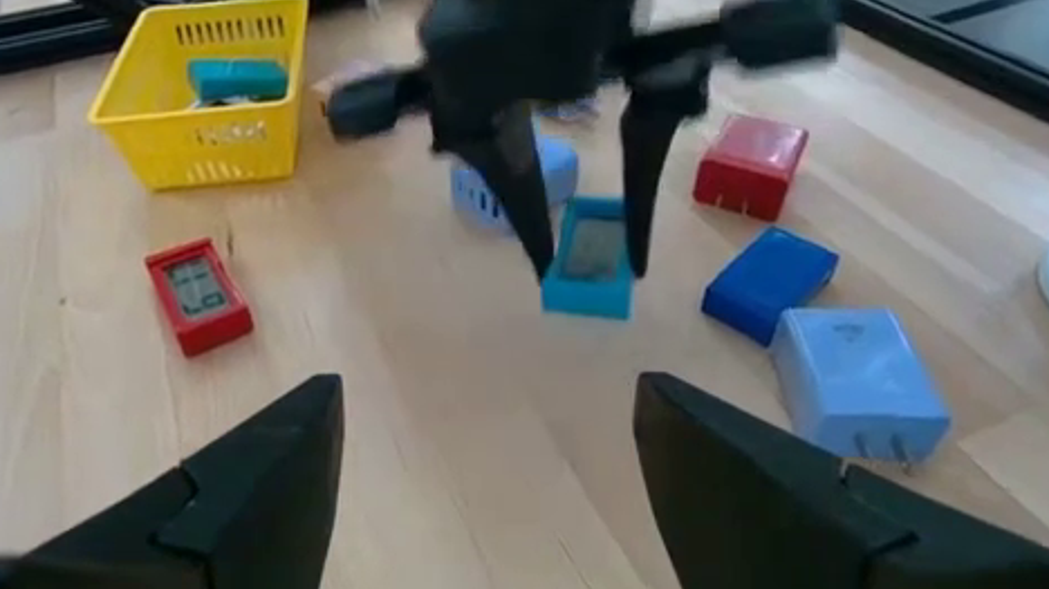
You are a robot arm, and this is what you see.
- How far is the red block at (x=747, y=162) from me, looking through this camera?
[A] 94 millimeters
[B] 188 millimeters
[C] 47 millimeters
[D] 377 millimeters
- [D] 377 millimeters
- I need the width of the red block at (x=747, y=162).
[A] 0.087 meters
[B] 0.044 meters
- [B] 0.044 meters
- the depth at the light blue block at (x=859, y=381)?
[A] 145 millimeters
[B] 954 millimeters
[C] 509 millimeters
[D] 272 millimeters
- [D] 272 millimeters
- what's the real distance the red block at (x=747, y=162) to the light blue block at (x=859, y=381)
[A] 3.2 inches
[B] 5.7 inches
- [B] 5.7 inches
